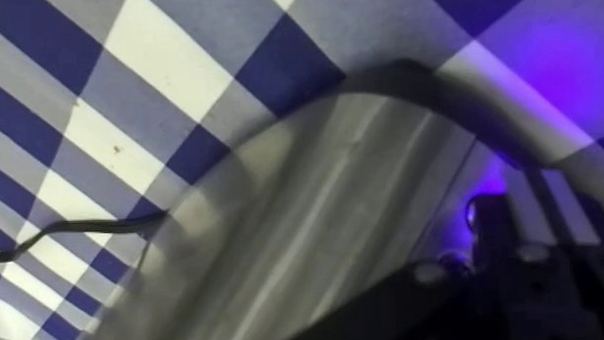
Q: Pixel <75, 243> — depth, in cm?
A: Roughly 45.5 cm.
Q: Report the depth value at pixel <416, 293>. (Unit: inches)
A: Maybe 4.5 in.
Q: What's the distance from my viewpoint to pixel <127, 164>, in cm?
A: 35.0 cm, roughly.
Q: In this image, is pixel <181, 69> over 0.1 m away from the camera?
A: yes
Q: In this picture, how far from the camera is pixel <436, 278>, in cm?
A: Pixel <436, 278> sits about 11.7 cm away.
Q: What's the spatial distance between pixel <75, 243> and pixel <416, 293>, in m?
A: Around 0.373 m.
